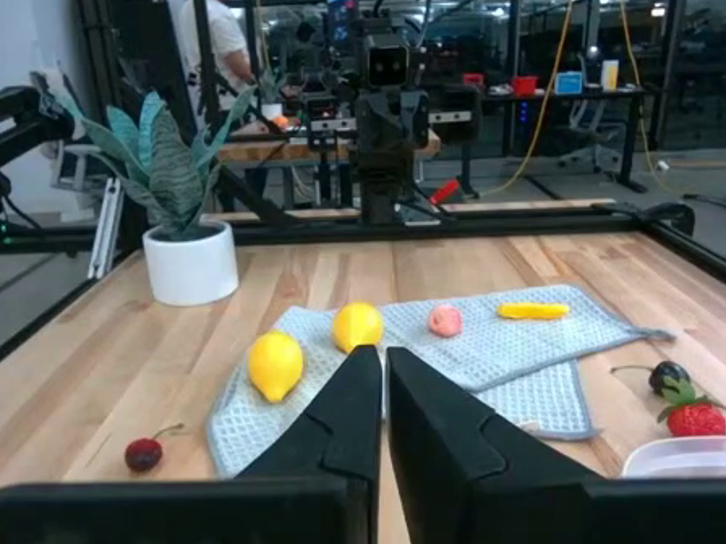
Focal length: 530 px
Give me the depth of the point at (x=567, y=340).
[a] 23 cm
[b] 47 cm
b
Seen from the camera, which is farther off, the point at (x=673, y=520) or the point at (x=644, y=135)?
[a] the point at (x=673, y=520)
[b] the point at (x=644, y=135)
b
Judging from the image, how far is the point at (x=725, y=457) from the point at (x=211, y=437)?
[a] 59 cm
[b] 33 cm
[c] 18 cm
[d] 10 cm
b
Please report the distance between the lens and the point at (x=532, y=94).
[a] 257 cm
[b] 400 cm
b
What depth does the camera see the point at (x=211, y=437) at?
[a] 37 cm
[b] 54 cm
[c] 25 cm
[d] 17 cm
a
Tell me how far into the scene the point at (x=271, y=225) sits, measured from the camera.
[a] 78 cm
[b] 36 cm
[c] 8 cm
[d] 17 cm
a
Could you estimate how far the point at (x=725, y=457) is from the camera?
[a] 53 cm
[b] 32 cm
b
